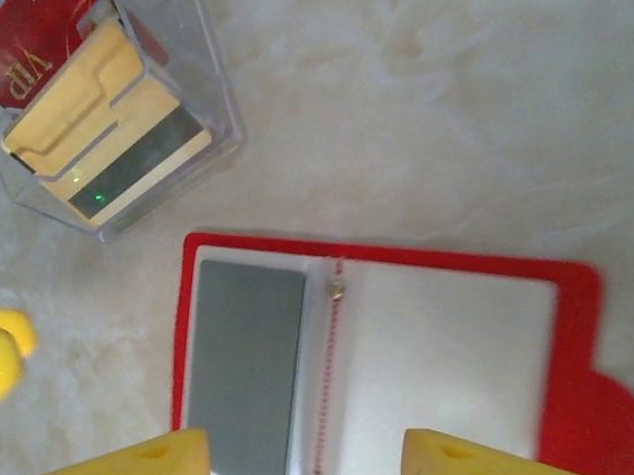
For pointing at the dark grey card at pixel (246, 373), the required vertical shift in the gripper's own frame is down.
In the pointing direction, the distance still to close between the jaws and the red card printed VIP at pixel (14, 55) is 0.152 m.
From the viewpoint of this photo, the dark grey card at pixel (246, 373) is 0.175 m away.
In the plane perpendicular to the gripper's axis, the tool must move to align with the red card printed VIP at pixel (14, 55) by 0.126 m left and 0.075 m up.
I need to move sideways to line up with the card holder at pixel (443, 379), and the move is 0.042 m right.
